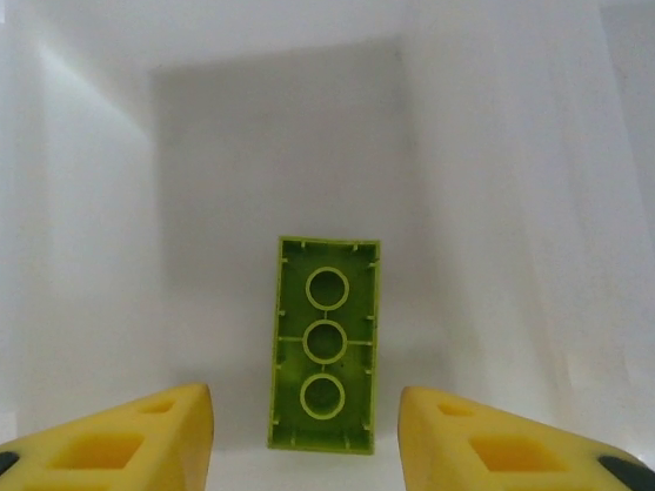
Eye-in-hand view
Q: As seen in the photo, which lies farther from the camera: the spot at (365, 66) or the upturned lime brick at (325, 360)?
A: Farther: the spot at (365, 66)
